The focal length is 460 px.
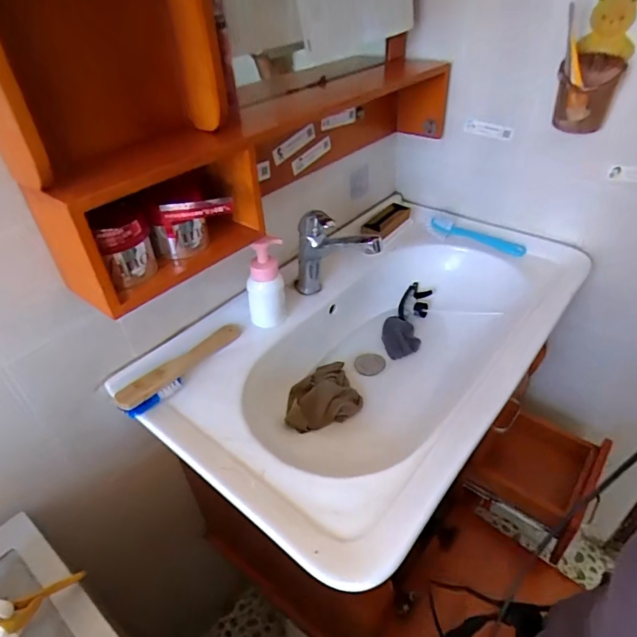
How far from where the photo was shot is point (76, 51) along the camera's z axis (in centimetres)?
51.4

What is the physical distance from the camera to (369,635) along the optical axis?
2.751 ft

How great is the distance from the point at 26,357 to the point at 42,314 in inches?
2.26

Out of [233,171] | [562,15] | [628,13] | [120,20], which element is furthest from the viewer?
[562,15]

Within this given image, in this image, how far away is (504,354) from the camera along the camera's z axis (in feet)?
2.54

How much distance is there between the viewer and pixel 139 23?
19.52 inches

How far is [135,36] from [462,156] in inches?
27.42

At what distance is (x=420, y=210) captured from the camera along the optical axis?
1.07 metres

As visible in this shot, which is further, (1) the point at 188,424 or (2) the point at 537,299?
(2) the point at 537,299

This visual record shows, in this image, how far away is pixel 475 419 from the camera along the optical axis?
619 millimetres

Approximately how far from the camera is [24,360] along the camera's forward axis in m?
0.57

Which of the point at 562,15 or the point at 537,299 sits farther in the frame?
the point at 562,15

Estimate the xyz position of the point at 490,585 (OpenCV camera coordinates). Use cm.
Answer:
(32.9, 51.1, 87.4)

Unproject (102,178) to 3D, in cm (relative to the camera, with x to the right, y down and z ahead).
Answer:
(-24.8, -16.0, 52.2)

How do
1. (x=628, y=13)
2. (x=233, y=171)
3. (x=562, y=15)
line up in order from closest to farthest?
(x=233, y=171) → (x=628, y=13) → (x=562, y=15)

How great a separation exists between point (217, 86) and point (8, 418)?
0.49 meters

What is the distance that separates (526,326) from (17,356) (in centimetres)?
78.4

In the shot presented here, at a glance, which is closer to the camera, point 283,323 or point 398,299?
point 283,323

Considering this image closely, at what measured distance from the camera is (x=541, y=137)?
0.91 metres

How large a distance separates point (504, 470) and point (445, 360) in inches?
12.77

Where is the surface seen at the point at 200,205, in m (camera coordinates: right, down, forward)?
(-0.145, -0.138, 0.559)

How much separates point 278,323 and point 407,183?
0.49 metres

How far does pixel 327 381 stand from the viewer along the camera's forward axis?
795 mm
